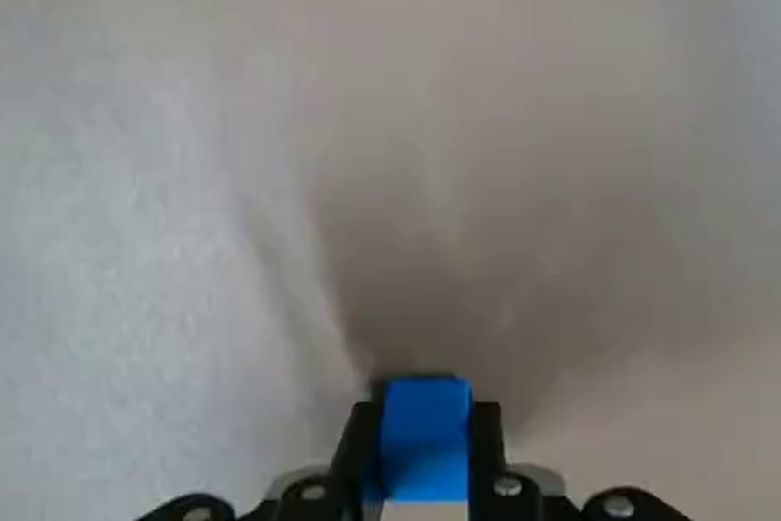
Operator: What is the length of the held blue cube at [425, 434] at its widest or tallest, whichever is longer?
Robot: ~2.7 centimetres
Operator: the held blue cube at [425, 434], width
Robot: ~1.9 centimetres
